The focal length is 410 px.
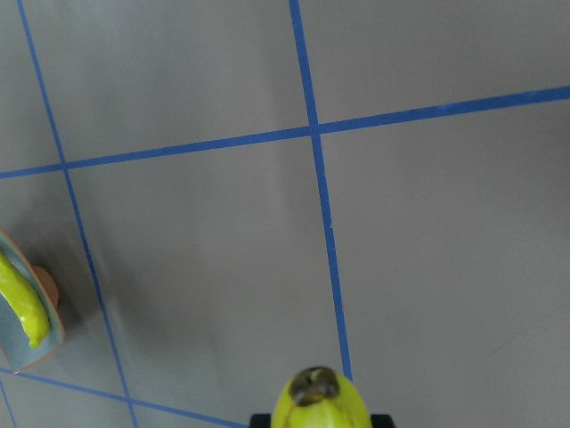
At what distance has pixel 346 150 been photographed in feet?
1.347

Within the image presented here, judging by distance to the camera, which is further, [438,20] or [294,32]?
[294,32]

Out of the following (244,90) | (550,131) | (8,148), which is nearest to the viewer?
(550,131)

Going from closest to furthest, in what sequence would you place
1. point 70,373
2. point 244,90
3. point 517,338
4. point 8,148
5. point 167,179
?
point 517,338
point 244,90
point 167,179
point 8,148
point 70,373

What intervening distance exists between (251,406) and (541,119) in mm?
483

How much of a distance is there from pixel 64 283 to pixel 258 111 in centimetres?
47.0

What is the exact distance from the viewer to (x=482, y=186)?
365 millimetres

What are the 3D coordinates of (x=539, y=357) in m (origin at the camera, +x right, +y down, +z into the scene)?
(0.237, 0.135, 0.382)

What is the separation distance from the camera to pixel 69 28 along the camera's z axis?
1.728 feet

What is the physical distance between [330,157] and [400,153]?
2.74 inches

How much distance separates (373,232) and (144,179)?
306 millimetres

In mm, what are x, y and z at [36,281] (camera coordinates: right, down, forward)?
(-373, 103, 613)

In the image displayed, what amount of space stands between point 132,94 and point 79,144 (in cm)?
12.8

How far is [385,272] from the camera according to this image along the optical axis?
42.7 cm

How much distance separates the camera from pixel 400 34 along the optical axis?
1.188ft

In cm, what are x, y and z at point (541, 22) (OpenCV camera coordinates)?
(19.8, -14.7, 31.6)

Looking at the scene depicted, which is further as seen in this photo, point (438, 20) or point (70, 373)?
point (70, 373)

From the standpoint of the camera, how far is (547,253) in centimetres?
35.6

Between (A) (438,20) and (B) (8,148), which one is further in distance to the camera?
(B) (8,148)

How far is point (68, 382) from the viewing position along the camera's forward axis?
2.478 feet

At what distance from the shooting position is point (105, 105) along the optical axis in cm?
53.6

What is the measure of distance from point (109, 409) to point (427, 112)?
709 millimetres

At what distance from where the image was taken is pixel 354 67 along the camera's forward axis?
1.266 ft
